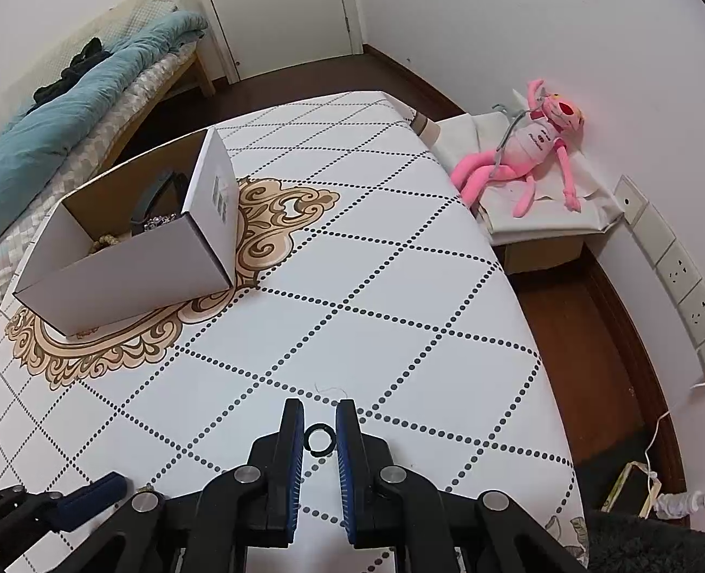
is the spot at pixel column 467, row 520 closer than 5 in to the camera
yes
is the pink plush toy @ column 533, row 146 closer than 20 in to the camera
no
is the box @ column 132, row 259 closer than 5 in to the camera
no
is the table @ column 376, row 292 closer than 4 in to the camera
no
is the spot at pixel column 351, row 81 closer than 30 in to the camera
no
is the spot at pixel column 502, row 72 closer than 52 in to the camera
yes
